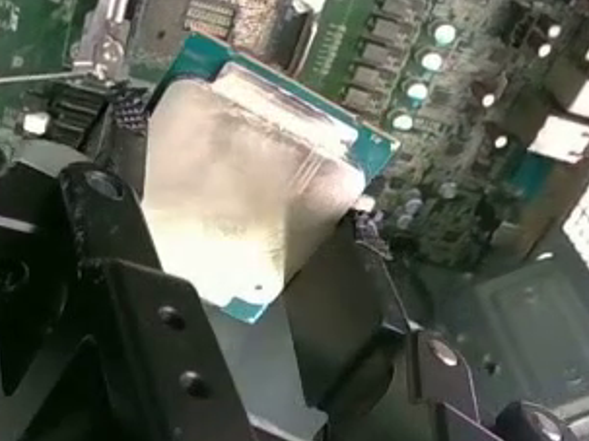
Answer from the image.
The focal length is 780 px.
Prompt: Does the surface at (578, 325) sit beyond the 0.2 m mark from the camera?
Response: yes

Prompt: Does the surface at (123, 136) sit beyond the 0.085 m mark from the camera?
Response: yes

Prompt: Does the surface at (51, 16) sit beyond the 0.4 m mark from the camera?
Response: no

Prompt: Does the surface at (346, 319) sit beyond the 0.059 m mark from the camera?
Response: yes

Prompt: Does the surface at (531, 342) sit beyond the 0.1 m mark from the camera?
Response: yes

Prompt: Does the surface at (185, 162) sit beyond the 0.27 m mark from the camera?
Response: no

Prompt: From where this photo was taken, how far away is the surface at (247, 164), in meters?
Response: About 0.143 m.

